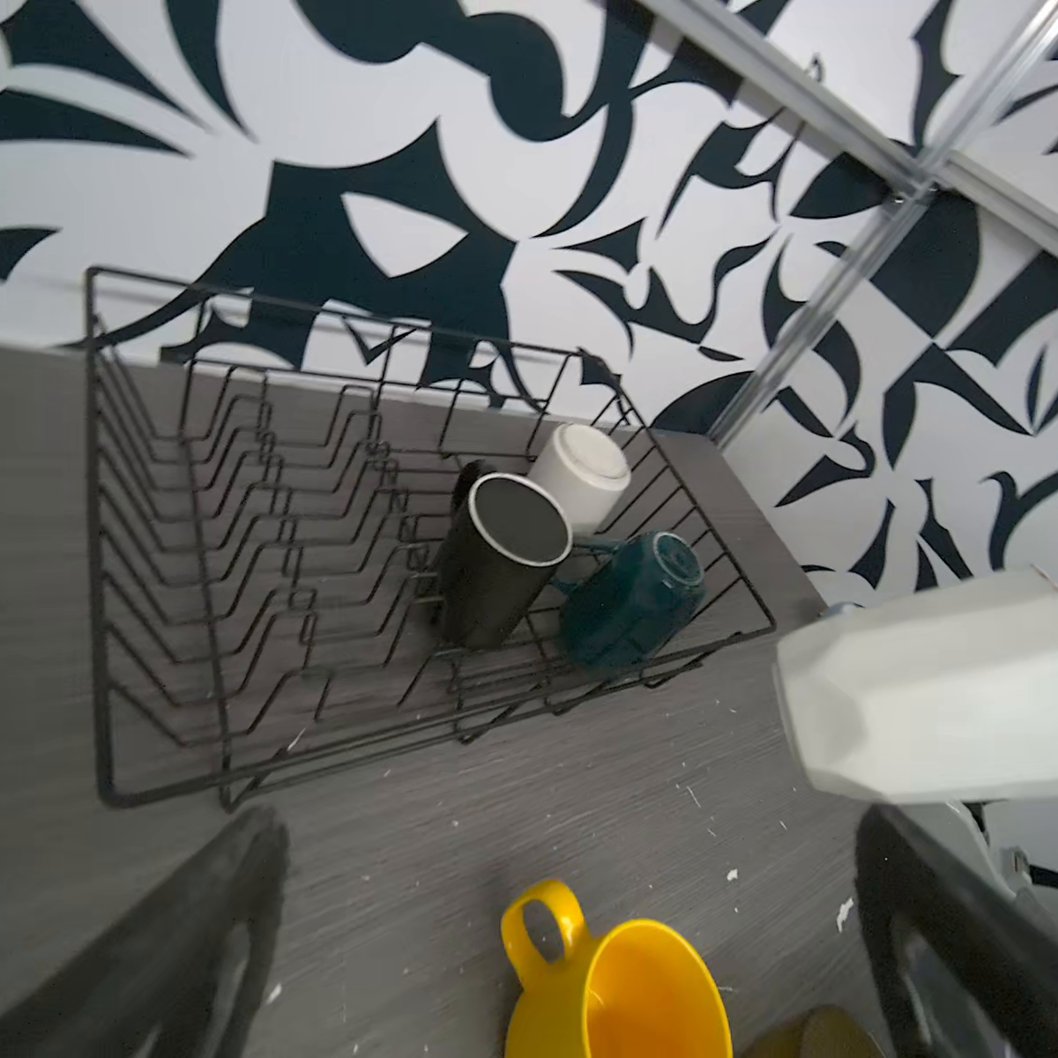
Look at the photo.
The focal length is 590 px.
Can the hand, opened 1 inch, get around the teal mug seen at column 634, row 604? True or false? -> False
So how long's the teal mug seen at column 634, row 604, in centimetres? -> 12.8 centimetres
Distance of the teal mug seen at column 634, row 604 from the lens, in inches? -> 17.2 inches
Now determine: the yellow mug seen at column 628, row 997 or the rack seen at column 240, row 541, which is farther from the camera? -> The rack
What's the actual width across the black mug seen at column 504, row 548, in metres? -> 0.080 metres
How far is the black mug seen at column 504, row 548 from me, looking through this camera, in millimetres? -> 388 millimetres
